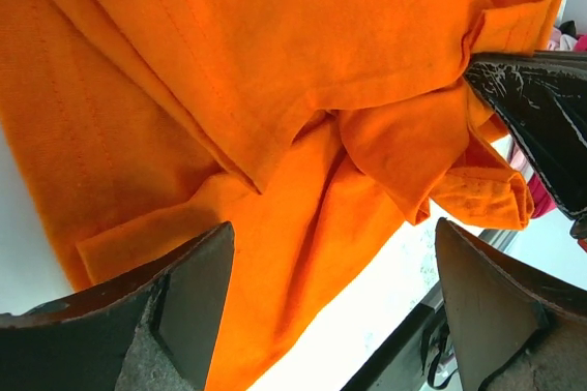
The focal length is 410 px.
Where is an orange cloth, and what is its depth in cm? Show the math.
Position in the image: (265, 82)
Edges: (25, 179), (522, 179)
Size in the image = 522 - 25 = 497 px
Physical size ~ 17.6 cm
Depth = focal length * physical size / size in the image = 410 * 17.6 / 497 = 14.5 cm
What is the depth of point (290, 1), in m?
0.13
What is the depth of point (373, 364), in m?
0.35
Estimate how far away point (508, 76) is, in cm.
17.1
